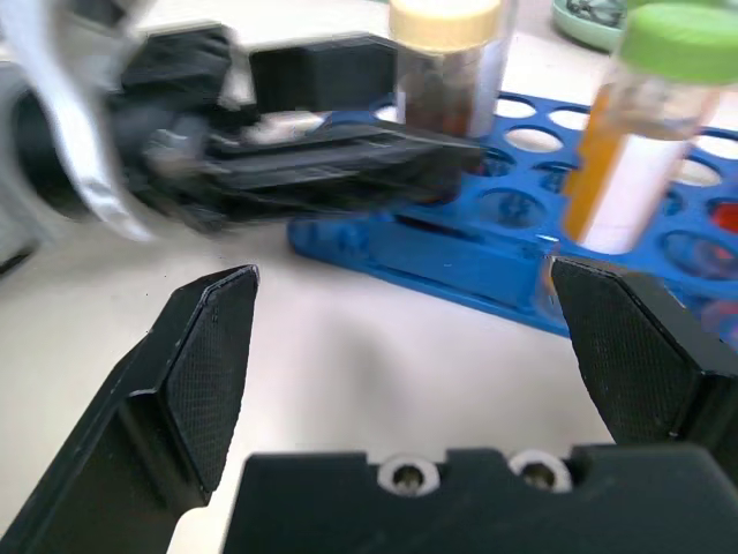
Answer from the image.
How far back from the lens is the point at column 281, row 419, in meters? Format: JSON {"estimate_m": 0.166}
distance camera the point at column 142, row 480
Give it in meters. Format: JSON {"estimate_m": 0.063}
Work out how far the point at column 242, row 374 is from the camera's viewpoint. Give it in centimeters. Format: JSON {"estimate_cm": 9.4}
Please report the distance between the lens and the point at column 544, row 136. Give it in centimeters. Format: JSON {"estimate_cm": 23.1}
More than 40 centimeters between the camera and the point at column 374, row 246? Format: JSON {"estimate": false}
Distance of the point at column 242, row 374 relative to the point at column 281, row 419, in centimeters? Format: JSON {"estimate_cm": 7.9}
